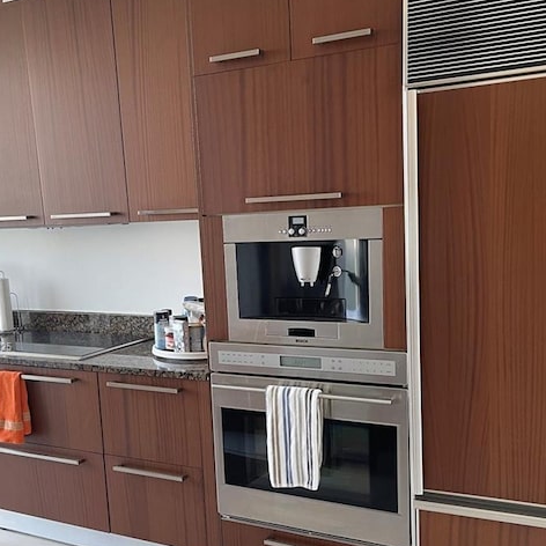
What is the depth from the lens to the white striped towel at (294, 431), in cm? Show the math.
Opposite edges: (294, 385), (294, 489)
Real span across the view ≈ 34.7 cm
Apparent span = 489 - 385 = 104 px
Focal length ≈ 770 px
Depth = focal length * real span / apparent span = 770 * 34.7 / 104 = 256.9 cm
